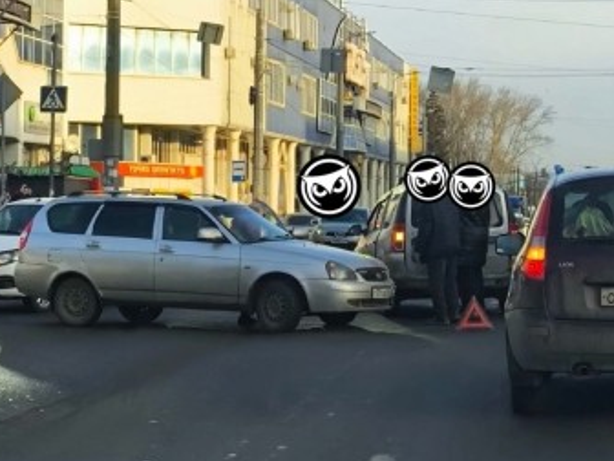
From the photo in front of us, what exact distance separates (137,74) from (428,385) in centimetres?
5714

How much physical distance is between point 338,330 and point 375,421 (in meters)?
7.92

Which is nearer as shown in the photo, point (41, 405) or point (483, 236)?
point (41, 405)

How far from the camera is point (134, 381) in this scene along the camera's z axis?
13.8 metres

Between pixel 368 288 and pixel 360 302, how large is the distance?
0.20 metres

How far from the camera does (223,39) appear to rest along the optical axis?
71.0 m

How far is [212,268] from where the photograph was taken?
18.9 m

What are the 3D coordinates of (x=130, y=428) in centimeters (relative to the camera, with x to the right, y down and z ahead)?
(-122, 137, 1095)

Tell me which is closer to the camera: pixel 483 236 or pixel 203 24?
pixel 483 236

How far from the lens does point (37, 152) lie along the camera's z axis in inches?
2558

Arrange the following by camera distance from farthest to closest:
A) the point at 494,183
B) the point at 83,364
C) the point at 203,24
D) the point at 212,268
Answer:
the point at 203,24
the point at 494,183
the point at 212,268
the point at 83,364

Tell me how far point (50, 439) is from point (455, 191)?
35.1 feet

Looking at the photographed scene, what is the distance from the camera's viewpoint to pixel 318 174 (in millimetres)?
33464

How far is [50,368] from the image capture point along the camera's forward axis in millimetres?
14845

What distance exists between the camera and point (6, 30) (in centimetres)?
5686

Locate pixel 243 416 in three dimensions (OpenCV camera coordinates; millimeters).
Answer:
(-459, 1351, 11571)

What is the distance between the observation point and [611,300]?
10.7 m

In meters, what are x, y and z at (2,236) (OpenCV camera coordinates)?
(-4.30, 0.09, 22.52)

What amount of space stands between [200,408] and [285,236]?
7824 millimetres

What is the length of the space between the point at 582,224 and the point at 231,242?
855 centimetres

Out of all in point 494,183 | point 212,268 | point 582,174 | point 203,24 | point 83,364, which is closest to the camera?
point 582,174

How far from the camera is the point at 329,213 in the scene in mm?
40693

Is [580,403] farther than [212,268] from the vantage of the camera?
No
